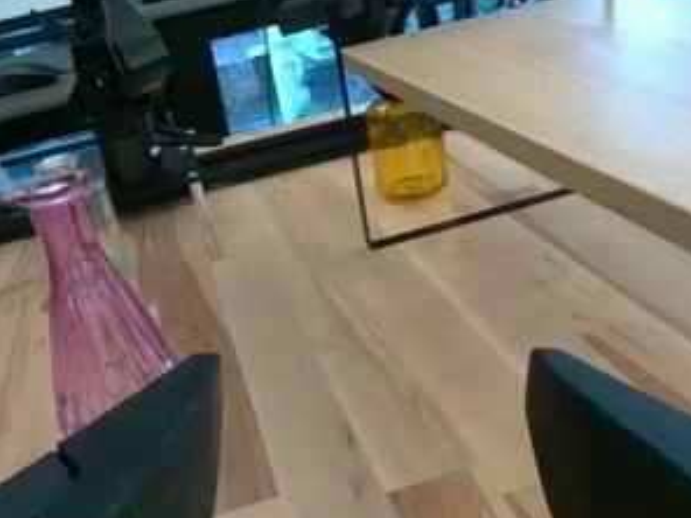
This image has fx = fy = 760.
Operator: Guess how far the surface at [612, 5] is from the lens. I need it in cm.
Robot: 45.4 cm
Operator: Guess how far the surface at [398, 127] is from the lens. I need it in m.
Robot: 0.613 m
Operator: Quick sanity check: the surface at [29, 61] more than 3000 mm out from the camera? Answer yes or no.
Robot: no
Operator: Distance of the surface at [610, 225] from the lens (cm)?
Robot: 53.4 cm
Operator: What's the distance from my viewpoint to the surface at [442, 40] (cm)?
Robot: 45.6 cm
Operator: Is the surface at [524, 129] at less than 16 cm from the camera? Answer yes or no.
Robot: no
